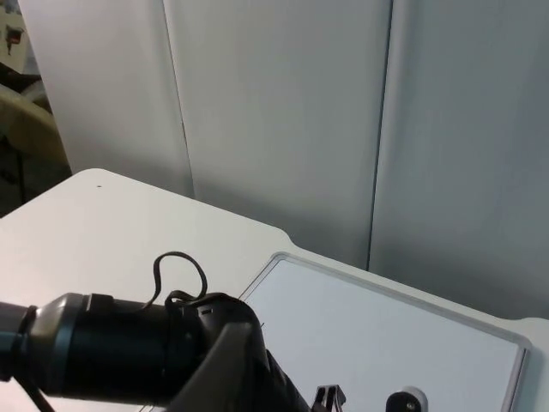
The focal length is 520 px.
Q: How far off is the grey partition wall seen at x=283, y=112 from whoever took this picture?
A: About 33.3 in
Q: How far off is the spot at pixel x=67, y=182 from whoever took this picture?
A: About 42.8 in
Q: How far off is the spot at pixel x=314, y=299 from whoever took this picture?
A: About 30.8 in
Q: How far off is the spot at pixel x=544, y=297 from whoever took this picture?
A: About 30.5 in
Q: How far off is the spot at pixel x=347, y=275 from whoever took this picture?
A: About 32.3 in
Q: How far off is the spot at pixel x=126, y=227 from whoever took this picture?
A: About 37.4 in
